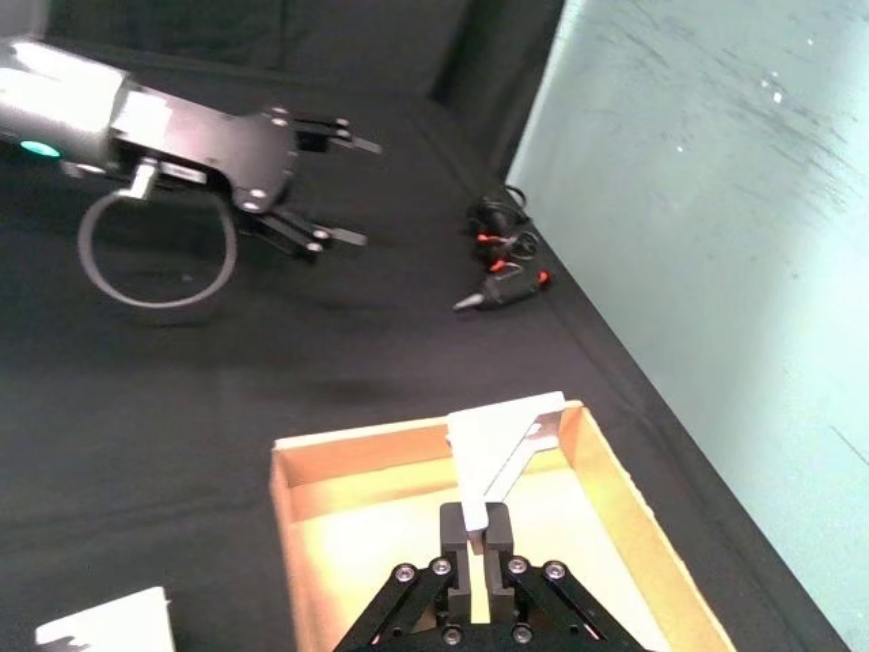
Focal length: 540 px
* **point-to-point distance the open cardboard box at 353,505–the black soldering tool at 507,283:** 24.0 centimeters
